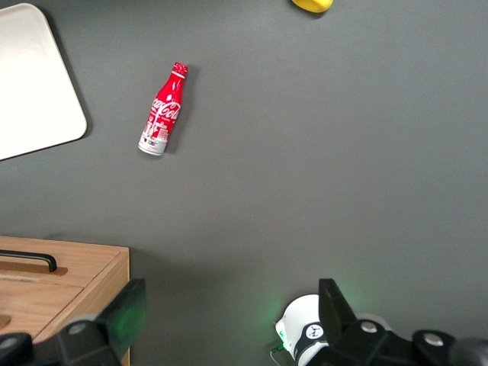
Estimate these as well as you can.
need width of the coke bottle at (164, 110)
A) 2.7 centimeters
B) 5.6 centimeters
B)

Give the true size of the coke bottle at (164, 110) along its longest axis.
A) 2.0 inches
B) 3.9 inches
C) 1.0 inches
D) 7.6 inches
D)

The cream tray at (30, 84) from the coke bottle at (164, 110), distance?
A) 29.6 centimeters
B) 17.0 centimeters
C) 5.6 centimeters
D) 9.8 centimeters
A)

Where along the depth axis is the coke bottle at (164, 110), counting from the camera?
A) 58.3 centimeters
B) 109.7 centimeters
A)

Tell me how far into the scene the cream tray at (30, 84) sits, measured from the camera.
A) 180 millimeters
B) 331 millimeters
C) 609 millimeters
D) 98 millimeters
C)

